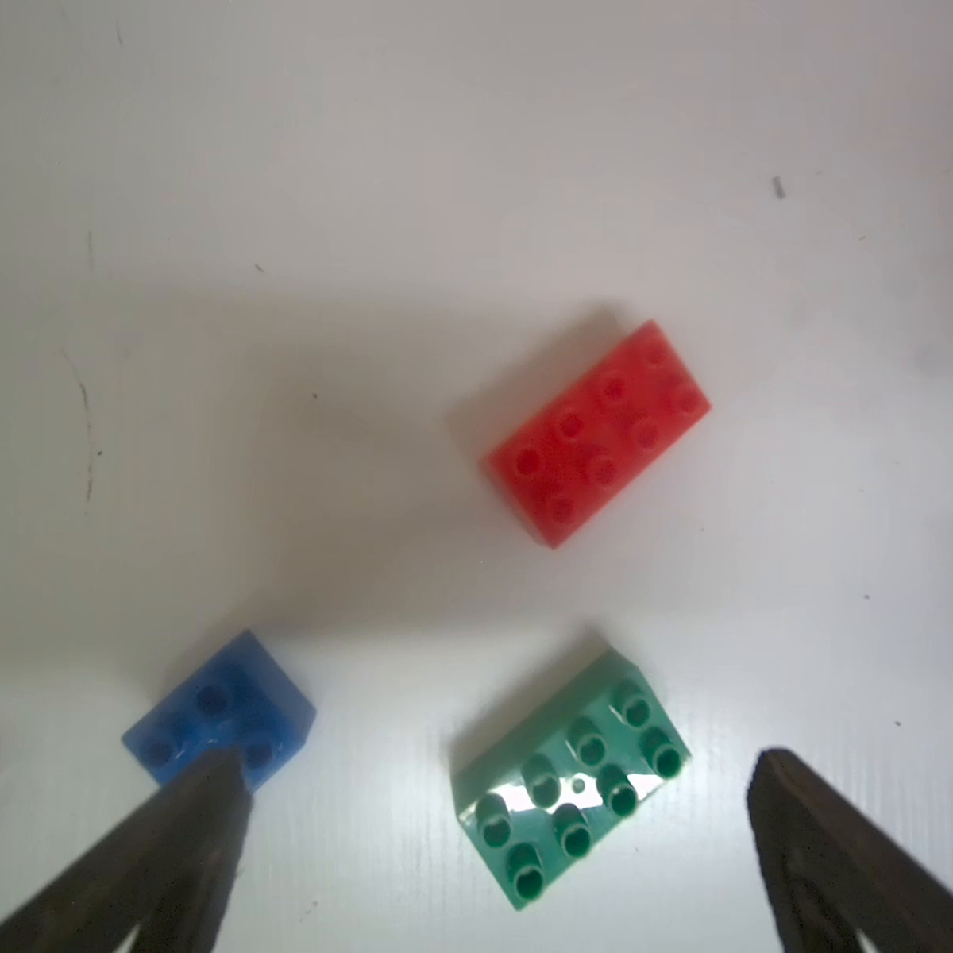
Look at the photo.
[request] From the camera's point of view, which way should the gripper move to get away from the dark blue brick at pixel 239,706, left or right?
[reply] right
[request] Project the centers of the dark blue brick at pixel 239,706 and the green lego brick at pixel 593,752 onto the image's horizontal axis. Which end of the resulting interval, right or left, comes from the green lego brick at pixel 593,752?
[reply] right
